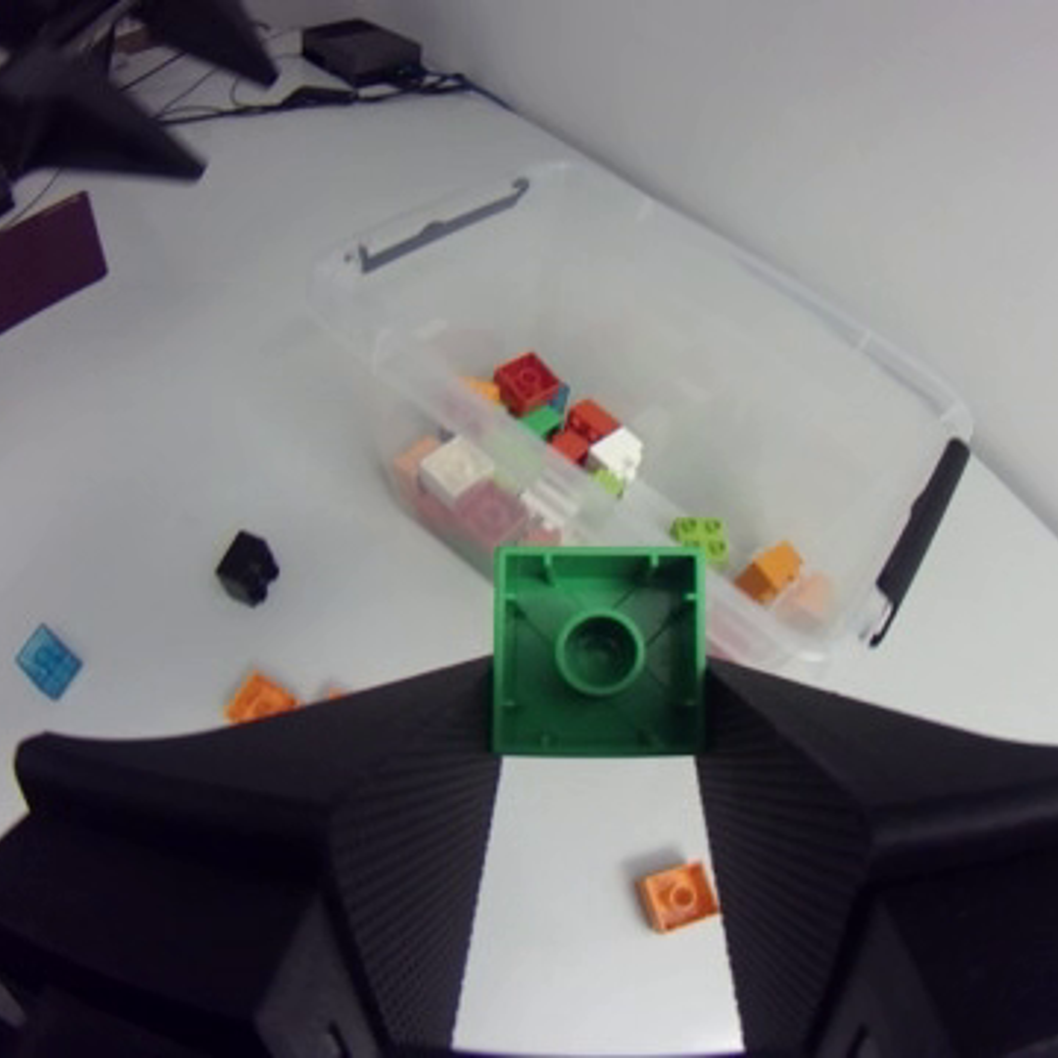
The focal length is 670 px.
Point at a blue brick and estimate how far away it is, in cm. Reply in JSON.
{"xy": [51, 662], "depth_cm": 28.2}
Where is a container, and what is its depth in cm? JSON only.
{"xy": [794, 421], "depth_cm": 36.0}
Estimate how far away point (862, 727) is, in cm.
6.6
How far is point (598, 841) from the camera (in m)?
0.313
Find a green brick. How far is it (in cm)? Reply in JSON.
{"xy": [598, 659], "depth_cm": 10.1}
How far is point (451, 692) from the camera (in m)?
0.080
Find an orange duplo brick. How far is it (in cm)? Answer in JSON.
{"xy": [677, 891], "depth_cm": 28.9}
